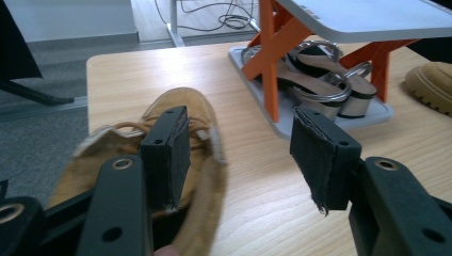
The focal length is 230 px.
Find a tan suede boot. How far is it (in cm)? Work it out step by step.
Location: (428, 78)
Edge pixels: (428, 63), (428, 106)
Span in the image = 106 − 63 = 43 px
Real span ≈ 8.8 cm
Distance = focal length × real span ÷ span in the image = 230 × 8.8 ÷ 43 = 47.1 cm
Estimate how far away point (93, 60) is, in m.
0.43
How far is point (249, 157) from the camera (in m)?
0.32
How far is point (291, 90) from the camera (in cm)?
42.5
